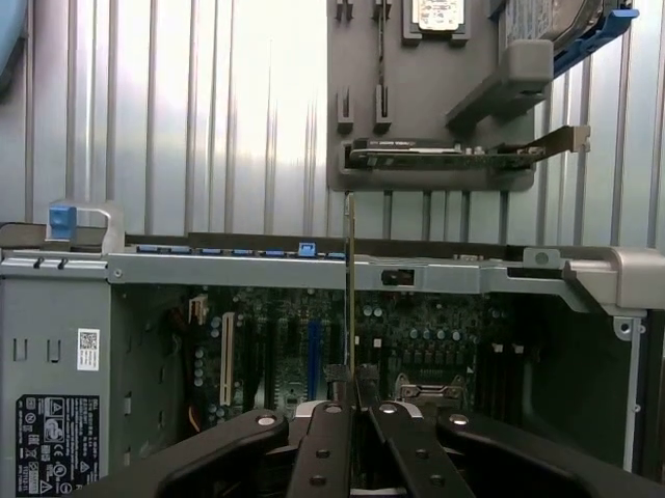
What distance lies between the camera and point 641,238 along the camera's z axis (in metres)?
0.419

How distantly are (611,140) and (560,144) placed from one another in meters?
0.163

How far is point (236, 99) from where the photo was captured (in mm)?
403

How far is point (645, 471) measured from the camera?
254mm

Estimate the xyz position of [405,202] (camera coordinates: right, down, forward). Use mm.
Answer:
(75, -52, 413)

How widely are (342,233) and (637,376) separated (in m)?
0.258

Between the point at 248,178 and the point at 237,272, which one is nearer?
the point at 237,272

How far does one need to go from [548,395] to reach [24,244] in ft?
1.406

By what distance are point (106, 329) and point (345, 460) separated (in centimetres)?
21.5

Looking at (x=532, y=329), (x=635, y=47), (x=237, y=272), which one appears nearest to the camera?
(x=237, y=272)

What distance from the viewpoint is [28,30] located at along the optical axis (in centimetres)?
39.6

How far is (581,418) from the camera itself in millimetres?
310

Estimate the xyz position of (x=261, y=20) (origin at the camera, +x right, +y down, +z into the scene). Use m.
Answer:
(-0.070, -0.232, 0.403)

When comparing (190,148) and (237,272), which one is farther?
(190,148)

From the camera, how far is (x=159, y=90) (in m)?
0.401

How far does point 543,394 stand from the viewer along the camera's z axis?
37.2 cm

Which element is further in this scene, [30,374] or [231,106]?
[231,106]

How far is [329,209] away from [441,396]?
21.4 cm

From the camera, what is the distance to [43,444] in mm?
247

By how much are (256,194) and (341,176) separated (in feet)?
0.282

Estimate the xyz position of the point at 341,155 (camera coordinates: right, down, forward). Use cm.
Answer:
(0.9, -8.9, 36.9)

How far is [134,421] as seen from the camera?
0.285 metres

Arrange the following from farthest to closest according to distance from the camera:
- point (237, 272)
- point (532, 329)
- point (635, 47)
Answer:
point (635, 47)
point (532, 329)
point (237, 272)
